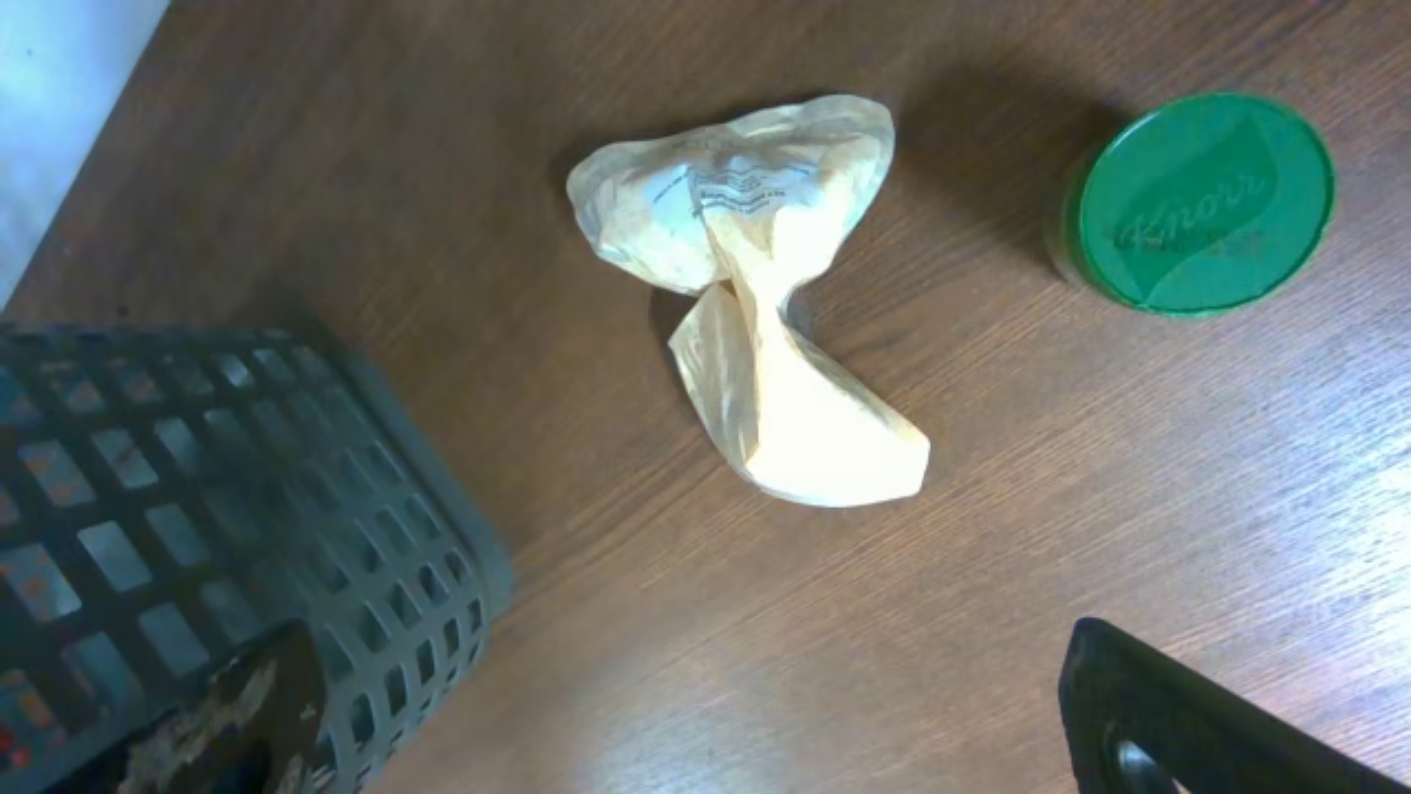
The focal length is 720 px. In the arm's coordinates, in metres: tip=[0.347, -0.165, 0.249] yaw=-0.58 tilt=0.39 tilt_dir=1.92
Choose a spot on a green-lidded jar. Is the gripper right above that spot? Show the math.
Green-lidded jar: pixel (1198, 201)
Going straight down, the gripper lands at: (874, 367)
Error right in the image ≈ 0.099 m
Error up in the image ≈ 0.070 m
Image right, in the arm's axes = (cos(yaw), sin(yaw)) = (cos(-0.58), sin(-0.58)) = (0.836, -0.548)
Image up, in the arm's axes = (-sin(yaw), cos(yaw)) = (0.548, 0.836)
Move = error right × image right + error up × image up = 0.099 × (0.836, -0.548) + 0.070 × (0.548, 0.836) = (0.121, 0.004) m
Goal = tip + move = (0.347, -0.165) + (0.121, 0.004) = (0.468, -0.161) m
Length of the move = √(0.121² + 0.004²) = 0.121 m
Lined up (within 0.02 m)? 0.121 ≥ 0.02, so no
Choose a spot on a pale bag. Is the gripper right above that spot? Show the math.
Pale bag: pixel (717, 208)
Going straight down, the gripper lands at: (874, 367)
Error right in the image ≈ -0.056 m
Error up in the image ≈ 0.069 m
Image right, in the arm's axes = (cos(yaw), sin(yaw)) = (cos(-0.58), sin(-0.58)) = (0.836, -0.548)
Image up, in the arm's axes = (-sin(yaw), cos(yaw)) = (0.548, 0.836)
Move = error right × image right + error up × image up = -0.056 × (0.836, -0.548) + 0.069 × (0.548, 0.836) = (-0.009, 0.088) m
Goal = tip + move = (0.347, -0.165) + (-0.009, 0.088) = (0.338, -0.077) m
Length of the move = √((-0.009)² + 0.088²) = 0.088 m
Lined up (within 0.02 m)? 0.088 ≥ 0.02, so no
